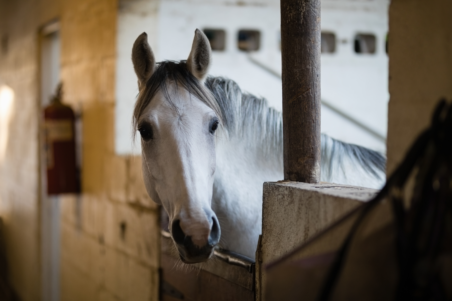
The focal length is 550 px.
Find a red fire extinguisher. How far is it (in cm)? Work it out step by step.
Position in the image: (60, 146)
Edge pixels: (58, 85), (63, 192)
Size in the image = √((63 − 58)² + (192 − 85)²) = 107 px
Physical size ≈ 61.2 cm
Distance = focal length × physical size ÷ size in the image = 550 × 61.2 ÷ 107 = 314.6 cm
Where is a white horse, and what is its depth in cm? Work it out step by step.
Position in the image: (218, 152)
Edge pixels: (132, 60), (379, 186)
Size in the image = √((379 − 132)² + (186 − 60)²) = 277 px
Physical size ≈ 91.6 cm
Distance = focal length × physical size ÷ size in the image = 550 × 91.6 ÷ 277 = 181.9 cm
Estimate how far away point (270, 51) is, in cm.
321.2
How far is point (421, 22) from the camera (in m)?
1.248
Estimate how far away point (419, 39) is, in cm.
125.2
